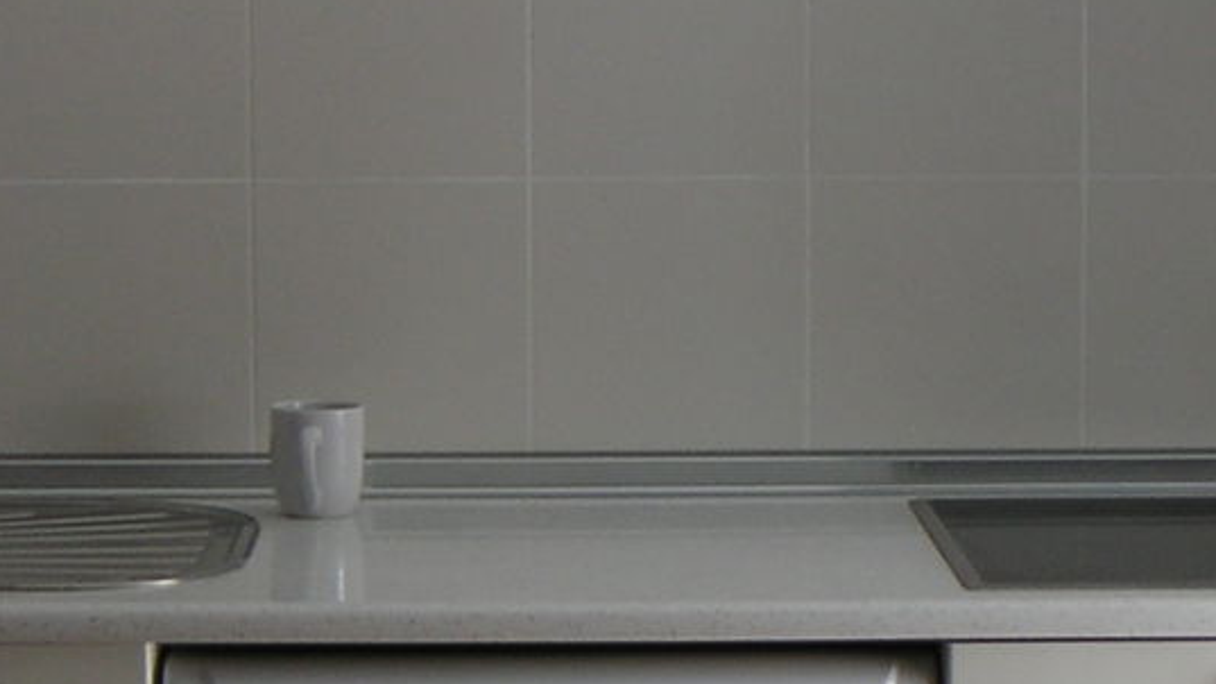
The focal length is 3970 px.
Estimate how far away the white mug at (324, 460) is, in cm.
345.3
